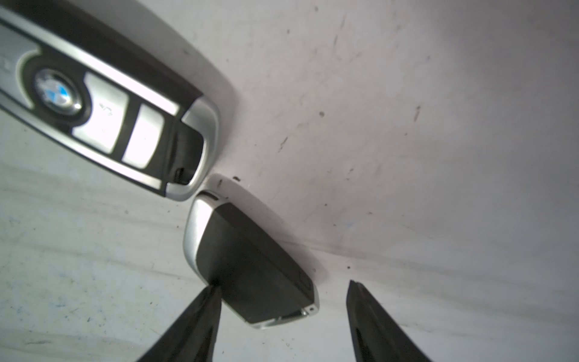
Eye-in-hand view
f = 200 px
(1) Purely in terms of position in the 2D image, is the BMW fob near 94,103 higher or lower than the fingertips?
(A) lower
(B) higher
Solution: (B) higher
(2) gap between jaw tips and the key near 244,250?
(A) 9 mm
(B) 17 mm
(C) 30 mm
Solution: (C) 30 mm
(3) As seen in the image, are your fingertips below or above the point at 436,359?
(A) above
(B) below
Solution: (A) above
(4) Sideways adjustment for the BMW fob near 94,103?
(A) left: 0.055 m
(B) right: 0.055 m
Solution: (A) left: 0.055 m
